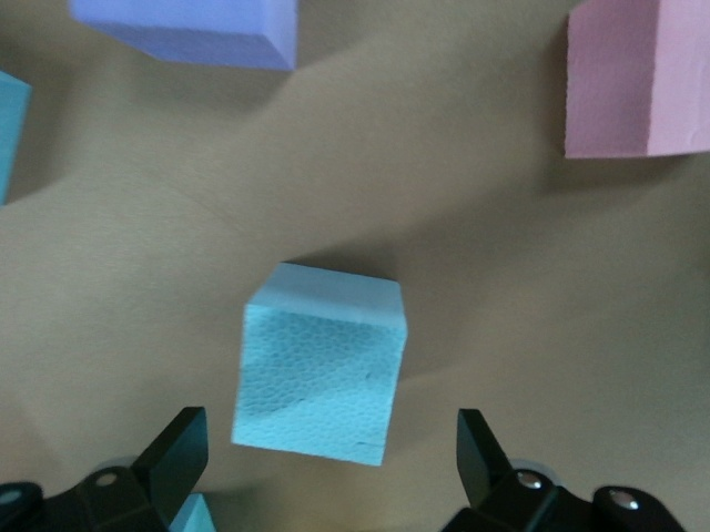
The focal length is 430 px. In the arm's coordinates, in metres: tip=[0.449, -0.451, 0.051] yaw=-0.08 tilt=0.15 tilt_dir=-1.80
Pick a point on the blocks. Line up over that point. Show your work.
Blocks: pixel (321, 371)
Spot straight below the gripper: (331, 433)
Error right in the image ≈ -0.003 m
Error up in the image ≈ 0.026 m
Image right, in the arm's axes = (cos(yaw), sin(yaw)) = (cos(-0.08), sin(-0.08)) = (0.997, -0.080)
Image up, in the arm's axes = (-sin(yaw), cos(yaw)) = (0.080, 0.997)
Move = error right * image right + error up * image up = -0.003 * (0.997, -0.080) + 0.026 * (0.080, 0.997) = (-0.001, 0.026) m
Goal = tip + move = (0.449, -0.451) + (-0.001, 0.026) = (0.448, -0.425) m
Distance to move = sqrt((-0.001)^2 + 0.026^2) = 0.026 m
Lined up already (within 0.02 m)? 0.026 >= 0.02, so no
